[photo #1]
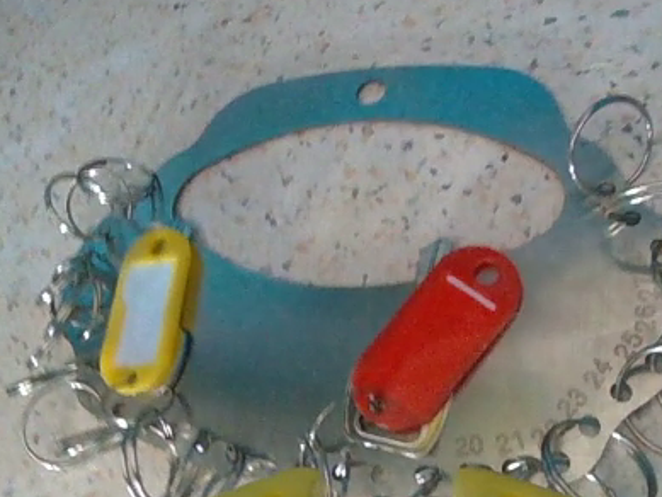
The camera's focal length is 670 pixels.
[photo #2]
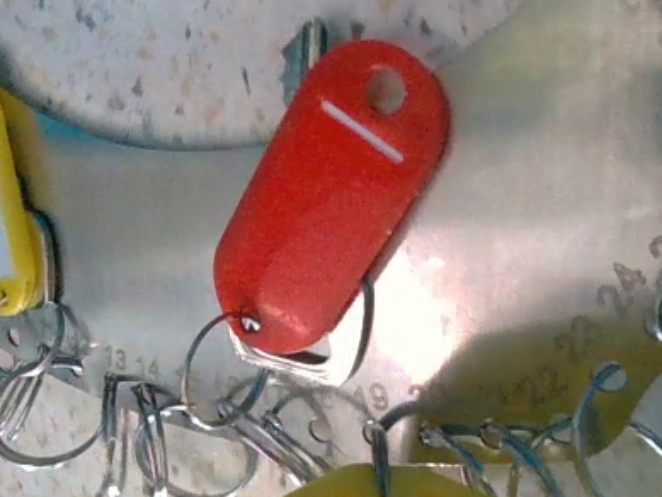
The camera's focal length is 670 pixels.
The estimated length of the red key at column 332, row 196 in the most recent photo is 5.0 cm.
